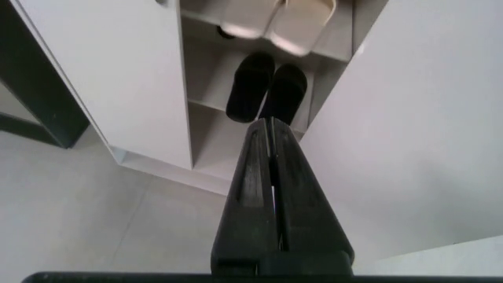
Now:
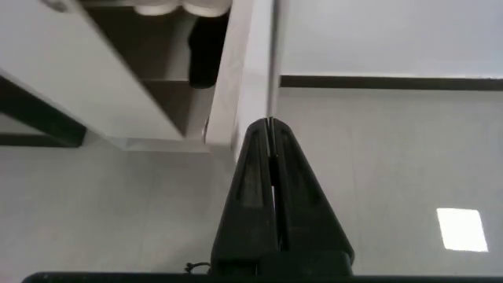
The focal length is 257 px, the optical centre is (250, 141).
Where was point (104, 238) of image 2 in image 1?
[65, 259]
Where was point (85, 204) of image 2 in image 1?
[57, 214]
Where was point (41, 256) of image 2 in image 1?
out of view
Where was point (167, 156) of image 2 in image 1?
[166, 183]
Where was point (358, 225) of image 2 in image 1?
out of view
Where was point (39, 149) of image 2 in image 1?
[28, 141]
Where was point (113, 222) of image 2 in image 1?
[83, 242]
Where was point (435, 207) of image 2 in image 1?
out of view
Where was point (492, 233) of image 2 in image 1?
out of view
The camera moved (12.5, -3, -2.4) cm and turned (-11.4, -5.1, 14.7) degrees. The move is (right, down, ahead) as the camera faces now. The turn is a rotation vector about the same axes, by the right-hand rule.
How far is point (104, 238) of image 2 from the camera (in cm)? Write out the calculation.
In image 1: (65, 259)
Lens distortion: small
Corrected for the turn = (65, 259) rotated by (11.4, 5.1, -14.7) degrees = (135, 232)
Disparity in x = 135 - 104 = 31 px
Pixels from centre = 135 - 250 = -115 px
Depth = (focal length × move right - pixels from centre × move ahead) / disparity = (257 × 12.5 - (-115) × (-2.4)) / 31 = (3212.5 - 276) / 31 = 2936.5 / 31 = 94.7 cm
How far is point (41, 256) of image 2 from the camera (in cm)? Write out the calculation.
In image 1: out of view, so can't triangulate
Estimated depth ≈ 92.1 cm
